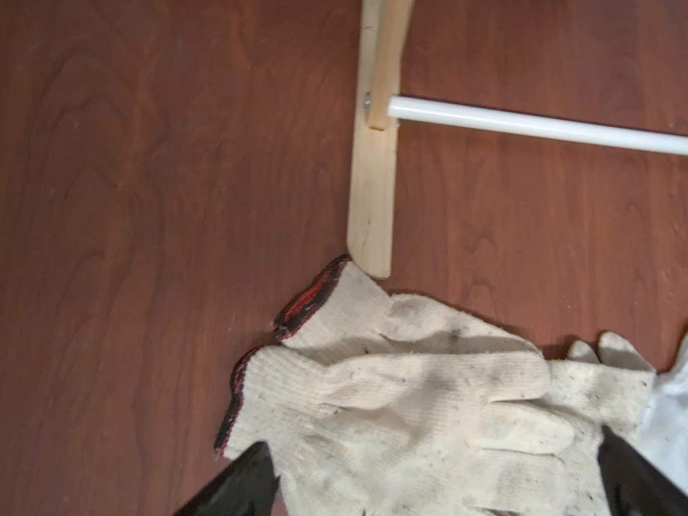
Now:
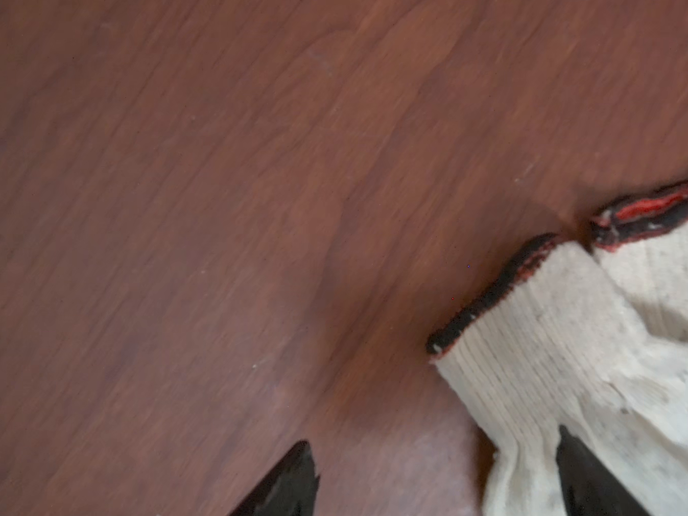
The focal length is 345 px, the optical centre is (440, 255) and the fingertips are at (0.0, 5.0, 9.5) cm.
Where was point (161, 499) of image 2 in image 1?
out of view
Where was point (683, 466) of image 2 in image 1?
[371, 421]
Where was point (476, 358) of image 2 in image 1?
[246, 437]
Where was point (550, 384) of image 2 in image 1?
[291, 426]
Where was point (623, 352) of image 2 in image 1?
[317, 384]
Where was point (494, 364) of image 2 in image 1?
[258, 434]
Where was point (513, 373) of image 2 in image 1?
[271, 433]
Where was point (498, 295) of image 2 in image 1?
[235, 400]
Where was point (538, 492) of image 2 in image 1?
[310, 485]
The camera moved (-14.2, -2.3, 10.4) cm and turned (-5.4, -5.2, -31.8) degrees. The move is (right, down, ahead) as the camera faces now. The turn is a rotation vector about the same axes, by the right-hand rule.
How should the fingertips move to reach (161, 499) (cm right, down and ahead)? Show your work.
Same point in image 1: out of view, so can't triangulate
Estimated depth ≈ 11.5 cm
Right of the camera ≈ -9.4 cm
Down from the camera ≈ 7.6 cm
Offset = (right, down, depth) - fingertips = (-9.4, 7.6, 11.5) - (0.0, 5.0, 9.5) = (-9.4, 2.6, 2.0) cm
Between the fingers? no
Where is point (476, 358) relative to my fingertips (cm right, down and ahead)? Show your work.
Same point in image 1: (246, 437)
Lens distortion: small
With the camera's turn undone = (246, 437) rotated by (5.4, 5.2, 31.8) degrees = (237, 282)
Disparity in x = 237 - 476 = -239 px
Pixels from centre = 237 - 440 = -203 px
Depth = (focal length * move right - pixels from centre * move ahead) / disparity = (345 * (-14.2) - (-203) * 10.4) / (-239) = (-4899 - (-2111.2)) / (-239) = -2787.8 / (-239) = 11.7 cm
Right of the camera ≈ 1.2 cm
Down from the camera ≈ 3.3 cm
Offset = (right, down, depth) - fingertips = (1.2, 3.3, 11.7) - (0.0, 5.0, 9.5) = (1.2, -1.7, 2.2) cm
Between the fingers? no
